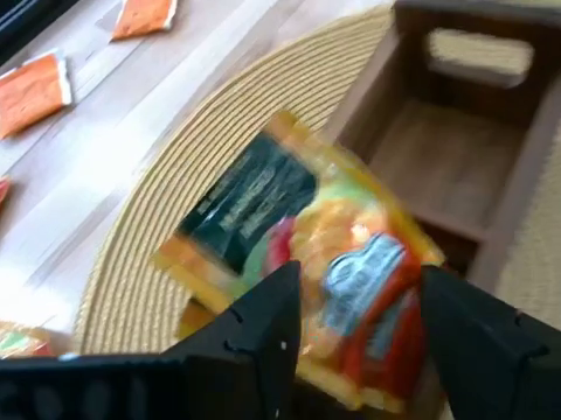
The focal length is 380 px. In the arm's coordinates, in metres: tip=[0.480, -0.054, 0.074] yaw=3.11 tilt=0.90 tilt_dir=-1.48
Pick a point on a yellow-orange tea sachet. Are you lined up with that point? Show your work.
Yellow-orange tea sachet: pixel (305, 250)
Spot straight below the gripper: (365, 280)
Offset right in the image: about -0.018 m
Offset up in the image: about 0.010 m
Image right, in the arm's axes = (cos(yaw), sin(yaw)) = (cos(3.11), sin(3.11)) = (-1.000, 0.032)
Image up, in the arm's axes = (-sin(yaw), cos(yaw)) = (-0.032, -1.000)
Move = offset right * image right + offset up * image up = -0.018 * (-1.000, 0.032) + 0.010 * (-0.032, -1.000) = (0.018, -0.011) m
New position = tip + move = (0.480, -0.054) + (0.018, -0.011) = (0.498, -0.065) m
Length of the move = sqrt(0.018^2 + (-0.011)^2) = 0.021 m
Lined up (within 0.02 m)? 0.021 >= 0.02, so no
